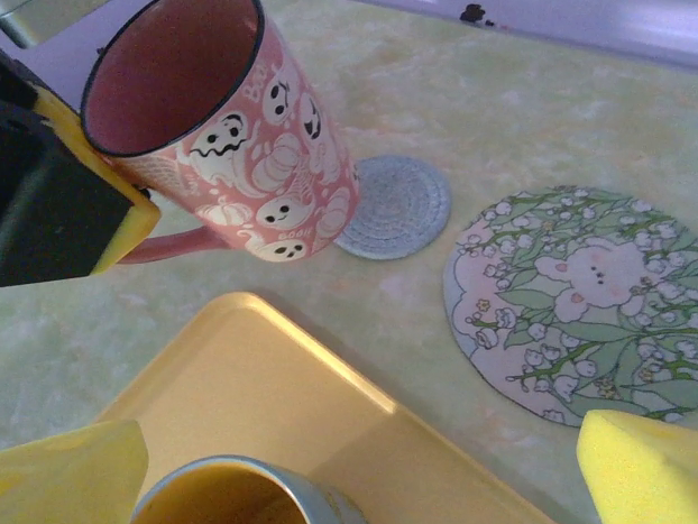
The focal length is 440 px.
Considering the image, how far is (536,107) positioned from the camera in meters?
0.39

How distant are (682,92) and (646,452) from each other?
411 millimetres

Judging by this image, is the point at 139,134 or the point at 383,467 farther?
the point at 383,467

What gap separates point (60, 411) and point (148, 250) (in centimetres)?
20.2

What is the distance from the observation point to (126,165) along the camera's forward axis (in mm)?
165

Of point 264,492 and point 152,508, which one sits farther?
point 264,492

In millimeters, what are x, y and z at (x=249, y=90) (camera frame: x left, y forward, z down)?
(35, 155, -61)

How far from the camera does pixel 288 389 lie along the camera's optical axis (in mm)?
295

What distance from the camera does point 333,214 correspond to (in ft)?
0.76

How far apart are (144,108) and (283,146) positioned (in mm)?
79

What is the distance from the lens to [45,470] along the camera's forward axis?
69 mm

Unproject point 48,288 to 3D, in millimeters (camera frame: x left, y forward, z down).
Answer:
(272, 395, 24)

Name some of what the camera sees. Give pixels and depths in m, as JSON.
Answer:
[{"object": "floral mat", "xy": [586, 300], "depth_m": 0.286}, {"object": "round grey woven coaster", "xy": [397, 204], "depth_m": 0.355}, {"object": "cup", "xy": [221, 130], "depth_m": 0.156}, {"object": "yellow tray", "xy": [250, 388], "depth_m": 0.301}]

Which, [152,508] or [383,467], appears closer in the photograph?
[152,508]

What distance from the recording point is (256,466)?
0.532 feet

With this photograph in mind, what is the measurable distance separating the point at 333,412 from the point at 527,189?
225 millimetres

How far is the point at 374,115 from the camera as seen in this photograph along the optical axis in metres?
0.43

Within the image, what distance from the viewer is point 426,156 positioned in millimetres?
384
